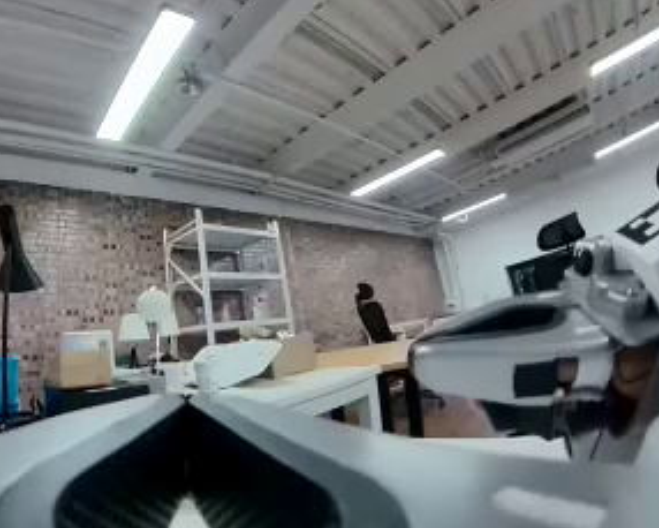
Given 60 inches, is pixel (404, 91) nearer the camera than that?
no
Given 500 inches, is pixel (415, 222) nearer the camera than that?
yes
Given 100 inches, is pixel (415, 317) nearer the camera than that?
no
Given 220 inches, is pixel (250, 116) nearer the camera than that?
yes
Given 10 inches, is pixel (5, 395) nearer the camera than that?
no
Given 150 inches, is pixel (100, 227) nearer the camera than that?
yes
